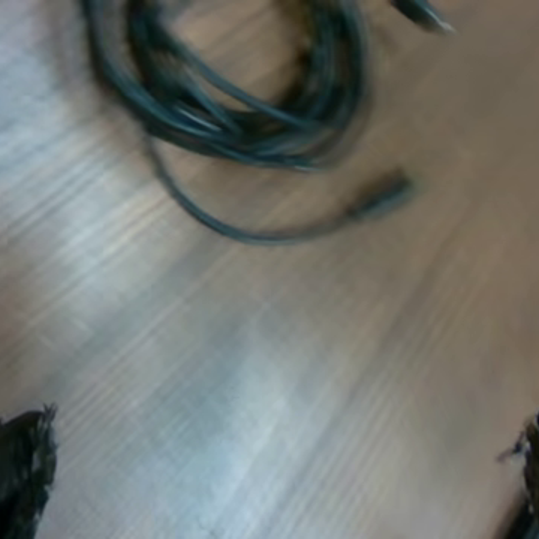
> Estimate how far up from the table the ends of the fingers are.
5 inches.
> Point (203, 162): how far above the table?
0 inches.
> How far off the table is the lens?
8 inches.
